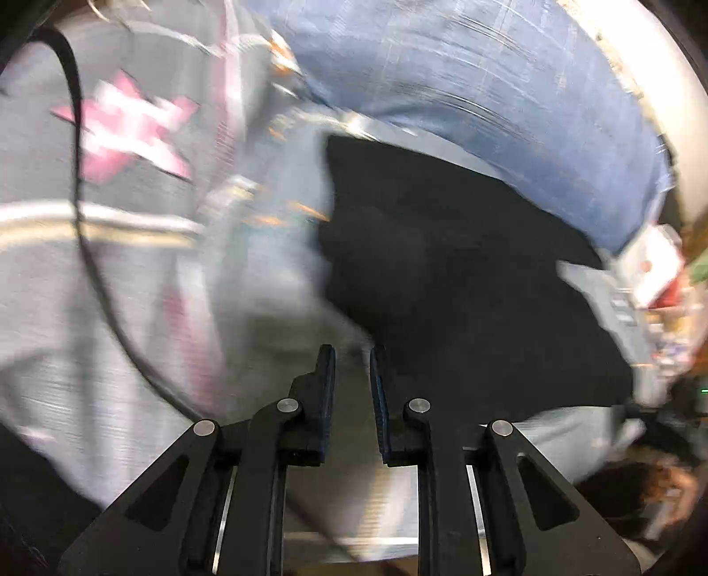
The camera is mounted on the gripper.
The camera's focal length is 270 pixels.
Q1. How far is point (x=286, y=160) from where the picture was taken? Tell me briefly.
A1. It's 220 millimetres away.

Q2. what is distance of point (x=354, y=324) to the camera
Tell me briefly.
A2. About 158 millimetres from the camera.

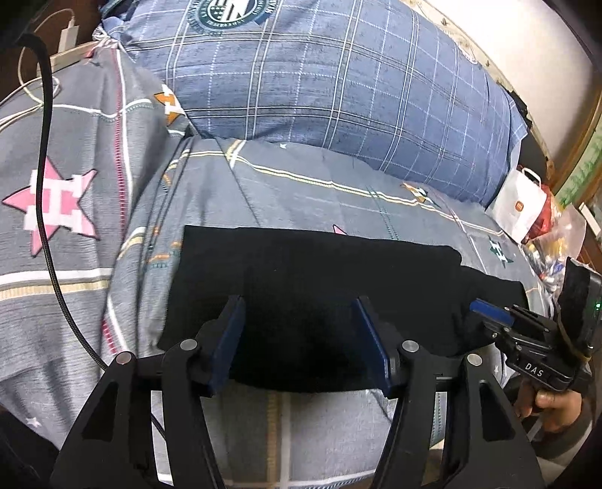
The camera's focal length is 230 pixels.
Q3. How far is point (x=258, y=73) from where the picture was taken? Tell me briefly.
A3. It's 317 millimetres away.

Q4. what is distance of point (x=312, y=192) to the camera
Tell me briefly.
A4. About 307 millimetres from the camera.

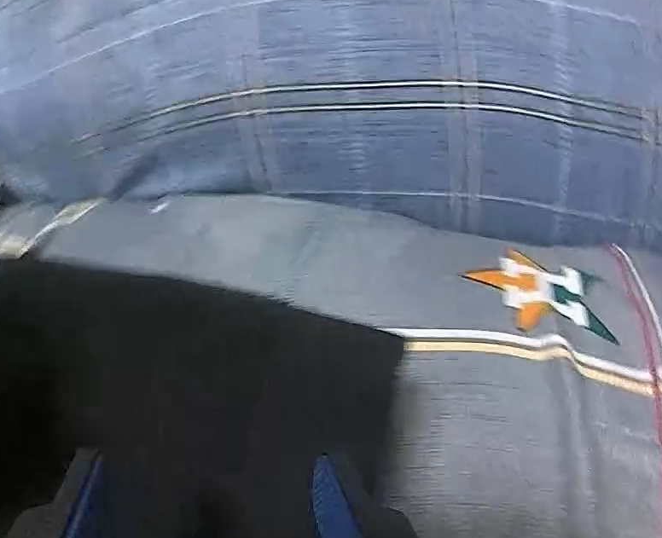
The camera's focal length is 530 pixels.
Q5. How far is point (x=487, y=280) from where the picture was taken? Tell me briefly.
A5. It's 334 millimetres away.

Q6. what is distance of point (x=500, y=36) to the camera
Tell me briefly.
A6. About 342 millimetres from the camera.

